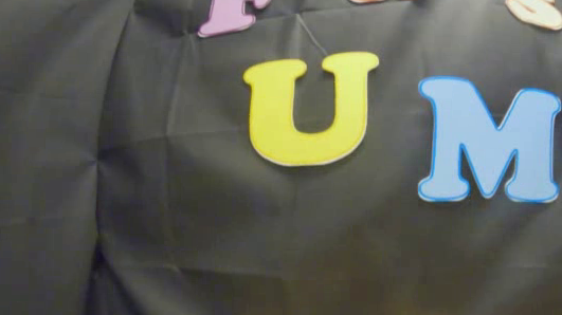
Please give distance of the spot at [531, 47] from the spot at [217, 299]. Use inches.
Approx. 48.3 inches.
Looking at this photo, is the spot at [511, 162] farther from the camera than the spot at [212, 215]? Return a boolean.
False
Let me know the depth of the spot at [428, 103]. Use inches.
Approx. 32.0 inches.
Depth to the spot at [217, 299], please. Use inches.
Approx. 33.0 inches.
